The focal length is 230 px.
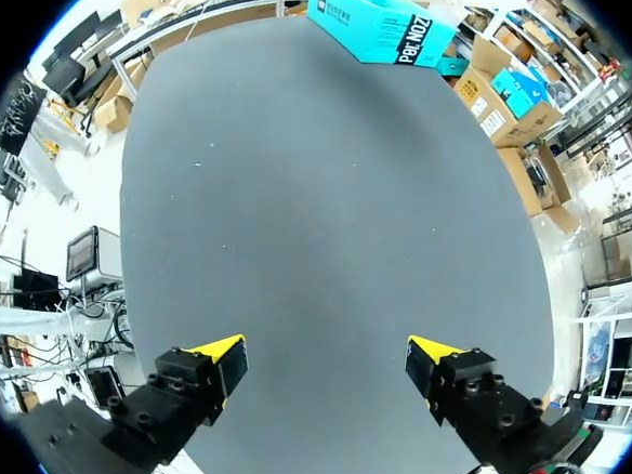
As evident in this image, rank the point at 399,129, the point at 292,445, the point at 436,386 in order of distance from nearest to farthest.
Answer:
the point at 436,386, the point at 292,445, the point at 399,129

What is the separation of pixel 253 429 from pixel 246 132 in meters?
0.383

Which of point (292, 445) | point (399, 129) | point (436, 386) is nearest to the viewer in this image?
point (436, 386)

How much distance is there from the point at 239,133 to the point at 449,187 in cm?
31.6

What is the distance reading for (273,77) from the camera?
1.077 feet

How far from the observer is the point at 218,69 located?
0.332 meters

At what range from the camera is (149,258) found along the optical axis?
0.231 metres

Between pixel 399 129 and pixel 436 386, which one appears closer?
pixel 436 386

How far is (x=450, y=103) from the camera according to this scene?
364 millimetres

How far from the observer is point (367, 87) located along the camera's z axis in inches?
13.41

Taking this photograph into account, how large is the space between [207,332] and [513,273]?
0.457 meters

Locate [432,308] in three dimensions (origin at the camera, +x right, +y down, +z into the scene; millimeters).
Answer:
(143, 87, 243)

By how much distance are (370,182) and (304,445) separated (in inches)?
13.42

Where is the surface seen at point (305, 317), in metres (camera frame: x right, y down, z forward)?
(-0.011, 0.085, 0.230)

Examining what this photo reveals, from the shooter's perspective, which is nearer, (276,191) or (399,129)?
(276,191)

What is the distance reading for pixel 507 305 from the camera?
253 millimetres

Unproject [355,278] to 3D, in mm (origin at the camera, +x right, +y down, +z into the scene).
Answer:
(44, 46, 246)

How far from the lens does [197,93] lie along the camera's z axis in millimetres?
310

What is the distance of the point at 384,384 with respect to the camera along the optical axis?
0.214 m

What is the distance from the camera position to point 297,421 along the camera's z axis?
19.4cm

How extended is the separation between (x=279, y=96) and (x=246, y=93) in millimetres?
59

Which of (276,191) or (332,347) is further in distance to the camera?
(276,191)

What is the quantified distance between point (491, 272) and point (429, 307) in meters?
0.134
